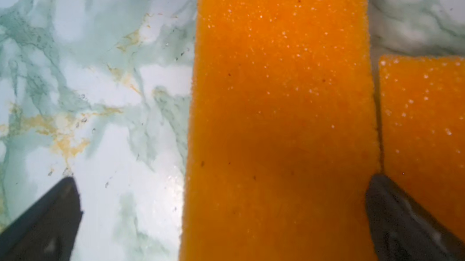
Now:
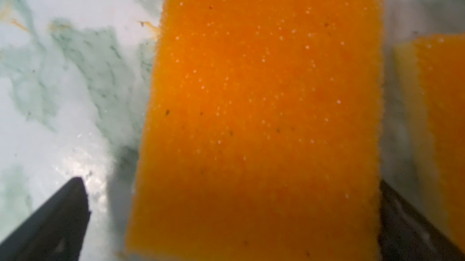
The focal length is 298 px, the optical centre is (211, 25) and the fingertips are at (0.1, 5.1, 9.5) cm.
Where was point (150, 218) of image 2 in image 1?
[196, 255]
